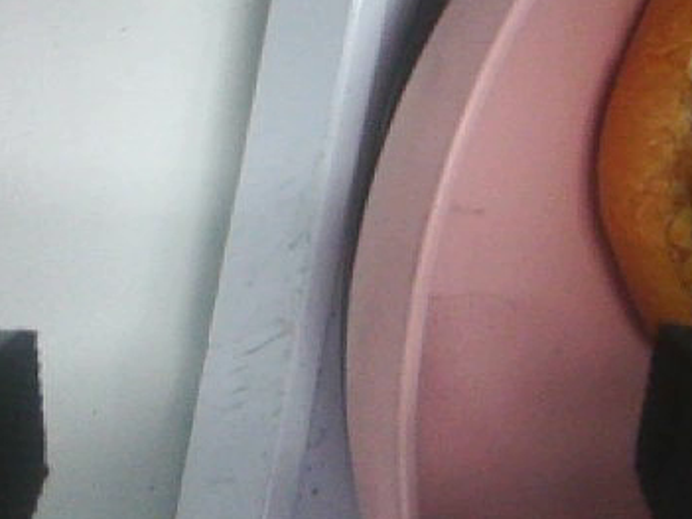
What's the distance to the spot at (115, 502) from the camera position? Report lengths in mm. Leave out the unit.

219

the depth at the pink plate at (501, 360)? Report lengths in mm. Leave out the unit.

201

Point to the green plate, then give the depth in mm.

can't see any green plate

